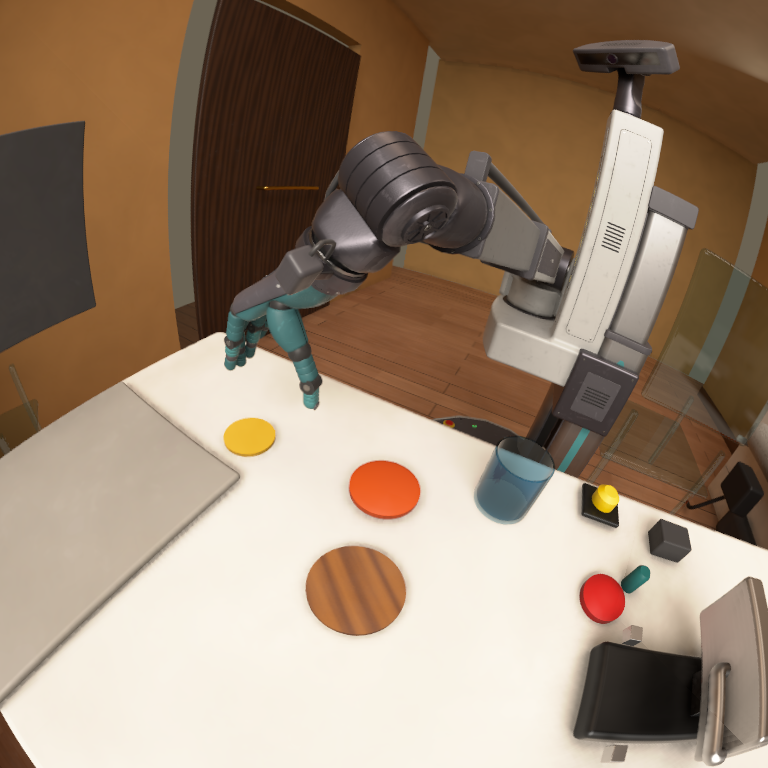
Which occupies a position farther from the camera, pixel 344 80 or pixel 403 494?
pixel 344 80

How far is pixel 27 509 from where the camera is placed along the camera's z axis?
0.212 metres

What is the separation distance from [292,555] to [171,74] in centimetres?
185.1

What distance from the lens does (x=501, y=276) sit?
3914 millimetres

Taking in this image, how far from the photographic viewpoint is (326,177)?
212.7 cm

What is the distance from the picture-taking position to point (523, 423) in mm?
1844

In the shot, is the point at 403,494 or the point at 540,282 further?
the point at 540,282

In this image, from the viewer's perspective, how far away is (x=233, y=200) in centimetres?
153.6

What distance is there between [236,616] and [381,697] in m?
0.137

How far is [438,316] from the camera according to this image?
3049 millimetres

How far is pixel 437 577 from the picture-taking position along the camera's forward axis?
0.286 m

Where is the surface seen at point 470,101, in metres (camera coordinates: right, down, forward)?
(1.041, -3.399, 2.993)

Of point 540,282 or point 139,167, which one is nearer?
point 540,282

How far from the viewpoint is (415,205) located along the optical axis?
0.188m

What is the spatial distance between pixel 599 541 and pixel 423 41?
4.244 meters

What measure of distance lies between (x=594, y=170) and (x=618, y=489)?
3455 millimetres

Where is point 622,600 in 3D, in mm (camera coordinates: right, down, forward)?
(256, 232, 247)

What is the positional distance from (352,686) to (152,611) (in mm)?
182

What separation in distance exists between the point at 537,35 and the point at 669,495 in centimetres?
381.7

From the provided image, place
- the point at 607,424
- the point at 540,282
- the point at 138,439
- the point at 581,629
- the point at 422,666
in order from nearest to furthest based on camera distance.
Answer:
the point at 422,666
the point at 581,629
the point at 138,439
the point at 607,424
the point at 540,282

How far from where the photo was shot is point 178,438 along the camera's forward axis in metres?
0.365

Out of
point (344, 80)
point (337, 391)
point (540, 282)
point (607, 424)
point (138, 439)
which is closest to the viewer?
point (138, 439)

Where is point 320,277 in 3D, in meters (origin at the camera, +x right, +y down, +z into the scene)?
(-0.042, -0.071, 0.216)
